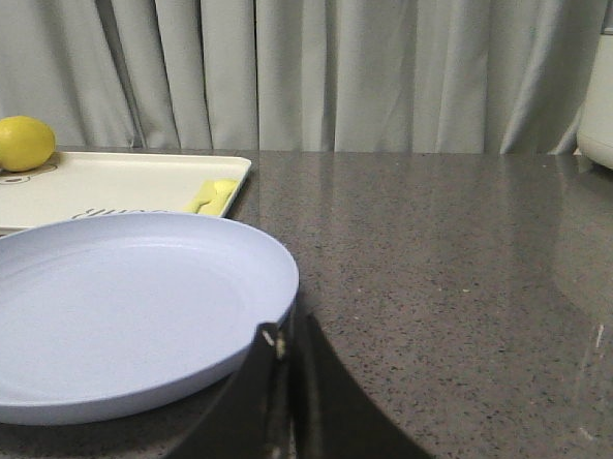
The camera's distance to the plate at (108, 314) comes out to 322 mm.
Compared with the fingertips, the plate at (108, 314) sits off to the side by 112 mm left.
